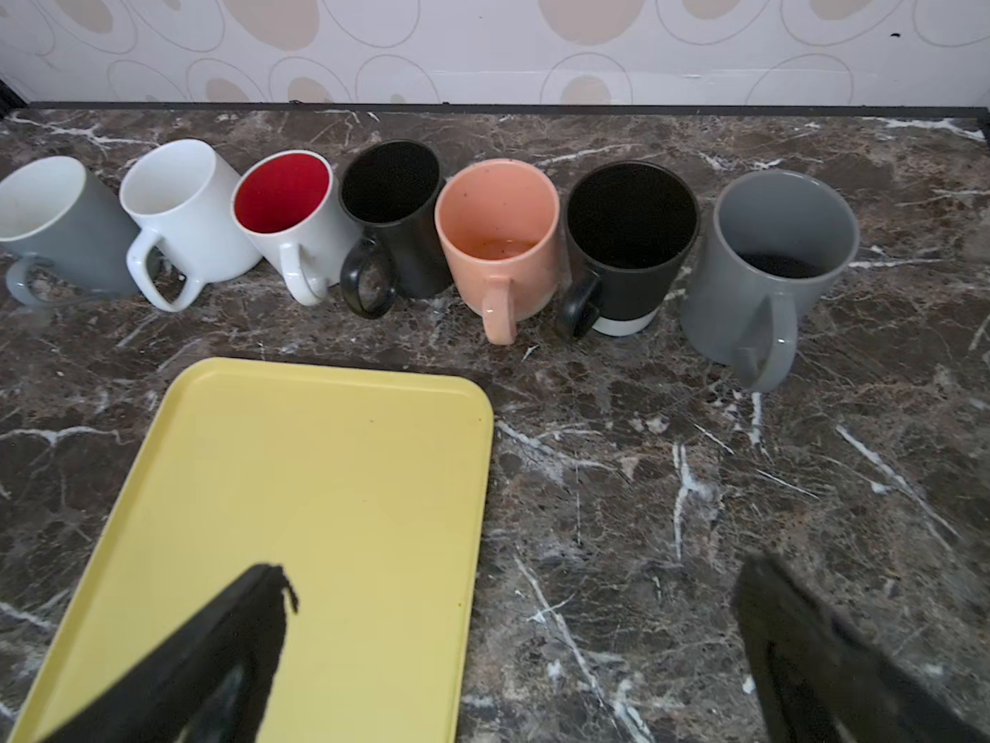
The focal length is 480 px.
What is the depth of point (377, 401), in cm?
37.3
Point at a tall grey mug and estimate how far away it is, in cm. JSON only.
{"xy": [783, 237], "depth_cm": 32.3}
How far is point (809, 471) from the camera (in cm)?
32.4
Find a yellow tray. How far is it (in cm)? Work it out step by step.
Location: (317, 470)
Edge pixels: (96, 548), (474, 579)
Apparent size = sqrt((474 - 96)**2 + (579 - 548)**2) = 379 px
Real size ~ 26.9 cm
Distance = focal length * real size / apparent size = 480 * 26.9 / 379 = 34.1 cm
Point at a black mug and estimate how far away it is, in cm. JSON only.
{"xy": [392, 178], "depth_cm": 39.6}
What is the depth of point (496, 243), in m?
0.412
